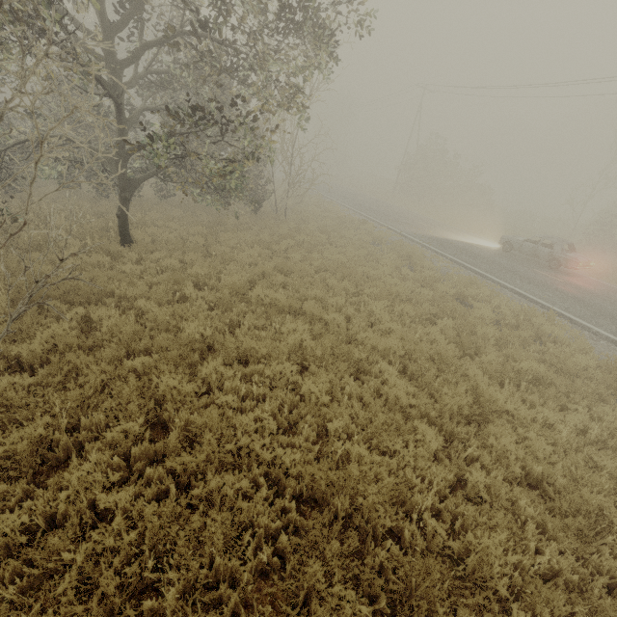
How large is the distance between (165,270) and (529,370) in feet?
33.2

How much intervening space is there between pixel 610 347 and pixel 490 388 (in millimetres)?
6695

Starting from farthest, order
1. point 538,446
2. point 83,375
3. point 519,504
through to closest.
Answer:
point 538,446 > point 83,375 > point 519,504

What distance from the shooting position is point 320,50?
8547mm

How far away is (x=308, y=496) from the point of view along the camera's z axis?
13.4 ft

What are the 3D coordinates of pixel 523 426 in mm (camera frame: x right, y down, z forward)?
(3846, 2117, 5531)

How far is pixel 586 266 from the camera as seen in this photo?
50.5 feet

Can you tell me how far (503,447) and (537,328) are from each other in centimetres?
585

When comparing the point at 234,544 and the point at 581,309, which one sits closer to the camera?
the point at 234,544

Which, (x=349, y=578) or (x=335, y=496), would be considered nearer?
(x=349, y=578)

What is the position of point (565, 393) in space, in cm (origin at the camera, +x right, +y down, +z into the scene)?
(542, 180, 651)

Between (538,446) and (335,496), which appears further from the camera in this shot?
(538,446)

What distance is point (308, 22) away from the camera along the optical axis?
730 cm

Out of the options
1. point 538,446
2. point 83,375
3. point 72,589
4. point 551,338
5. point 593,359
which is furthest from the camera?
point 551,338

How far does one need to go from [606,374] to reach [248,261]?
33.5 feet

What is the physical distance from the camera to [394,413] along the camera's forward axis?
17.7 feet

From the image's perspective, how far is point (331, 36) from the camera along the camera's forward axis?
26.3 ft

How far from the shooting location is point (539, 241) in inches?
699

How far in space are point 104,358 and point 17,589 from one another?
3.18 meters

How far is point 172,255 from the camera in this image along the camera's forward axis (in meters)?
10.3

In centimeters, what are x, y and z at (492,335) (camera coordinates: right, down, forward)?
(483, 72, 812)
